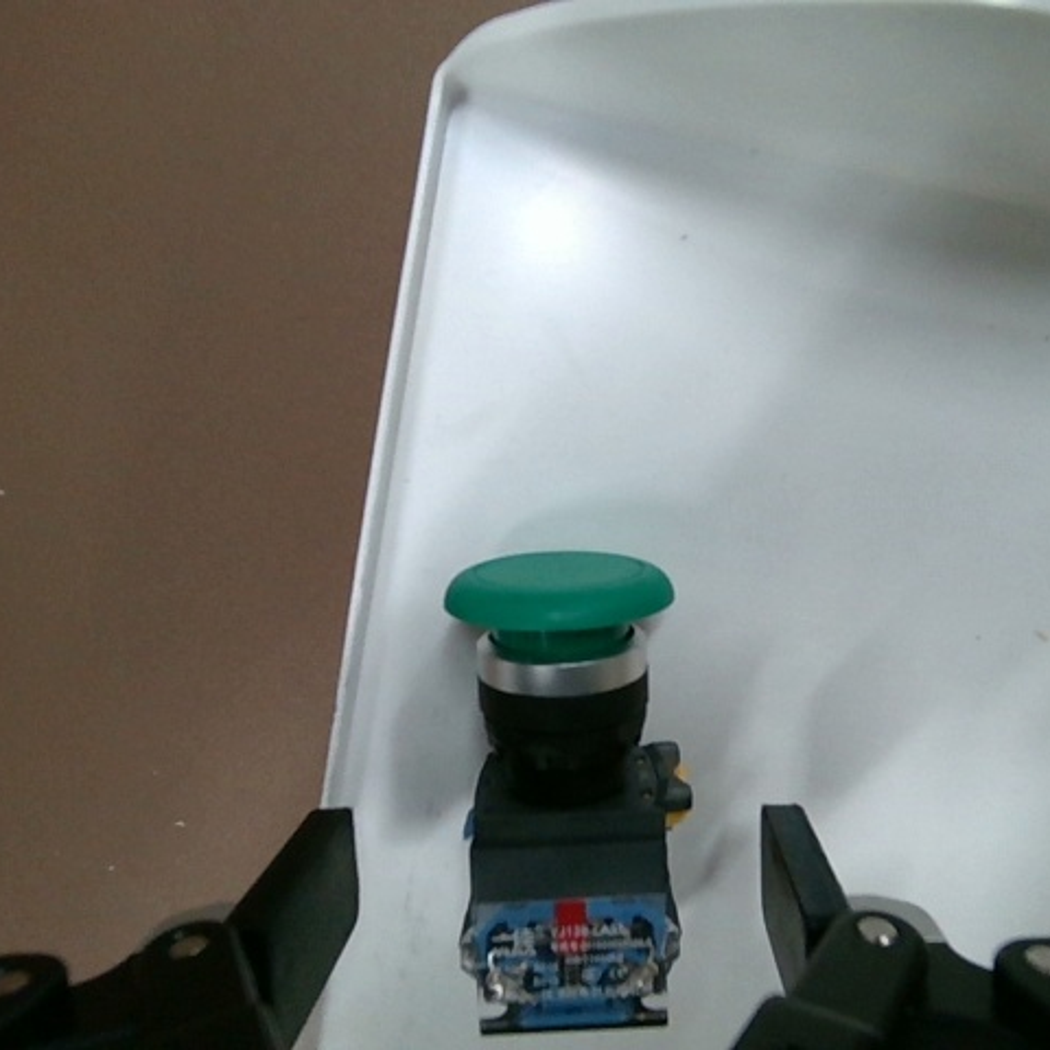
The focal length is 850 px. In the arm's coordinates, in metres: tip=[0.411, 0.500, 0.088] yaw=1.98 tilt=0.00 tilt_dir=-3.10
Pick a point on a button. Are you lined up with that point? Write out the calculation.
Button: at (561, 755)
Where the gripper would land: (557, 836)
Offset right in the picture: about 0.003 m
Offset up in the picture: about 0.027 m
Picture right, in the arm's axes = (cos(yaw), sin(yaw)) = (cos(1.98), sin(1.98)) = (-0.398, 0.917)
Picture up, in the arm's axes = (-sin(yaw), cos(yaw)) = (-0.917, -0.398)
Move = offset right * picture right + offset up * picture up = 0.003 * (-0.398, 0.917) + 0.027 * (-0.917, -0.398) = (-0.026, -0.008) m
Goal = tip + move = (0.411, 0.500) + (-0.026, -0.008) = (0.385, 0.492) m
Distance to move = sqrt((-0.026)^2 + (-0.008)^2) = 0.027 m
Lined up (within 0.02 m)? 0.027 >= 0.02, so no
